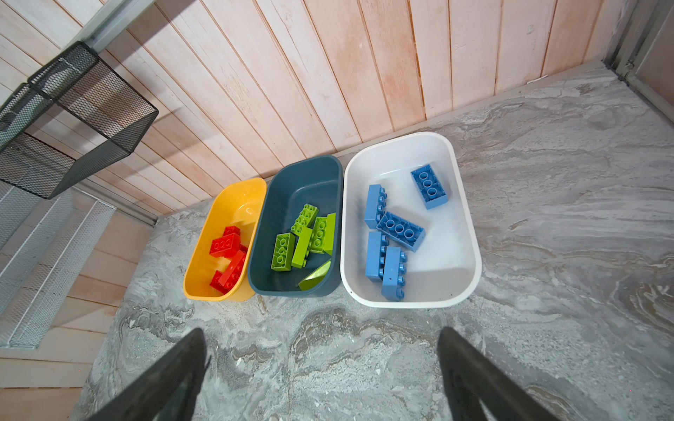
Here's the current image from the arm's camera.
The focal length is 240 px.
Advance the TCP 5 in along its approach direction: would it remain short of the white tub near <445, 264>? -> yep
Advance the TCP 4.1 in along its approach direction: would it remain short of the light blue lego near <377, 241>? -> yep
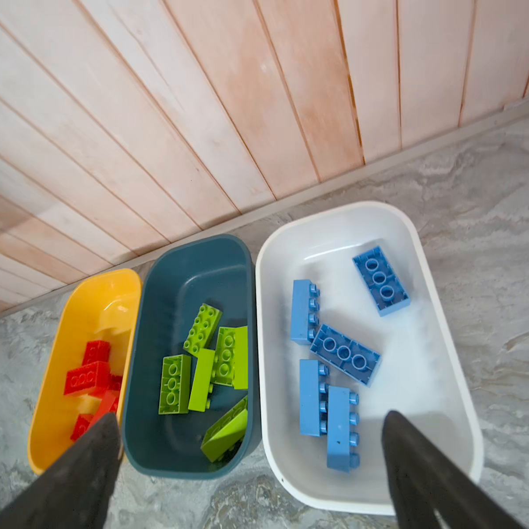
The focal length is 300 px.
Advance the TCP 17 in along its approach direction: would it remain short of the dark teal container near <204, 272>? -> nope
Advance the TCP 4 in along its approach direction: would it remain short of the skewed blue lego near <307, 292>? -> yep
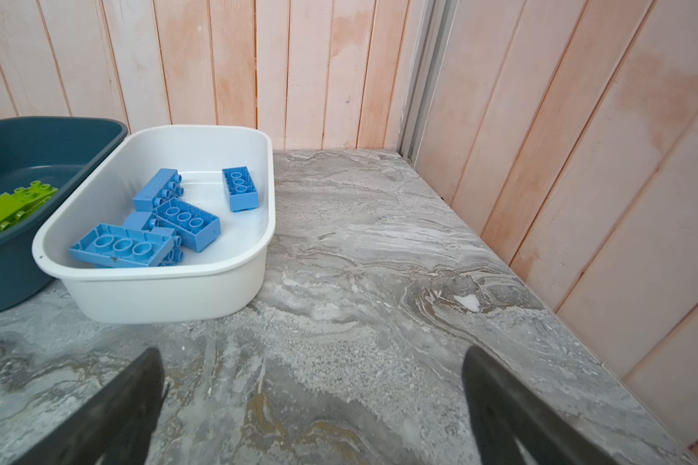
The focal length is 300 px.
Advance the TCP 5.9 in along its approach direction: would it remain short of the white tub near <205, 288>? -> nope
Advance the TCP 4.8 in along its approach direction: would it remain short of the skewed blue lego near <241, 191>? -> yep
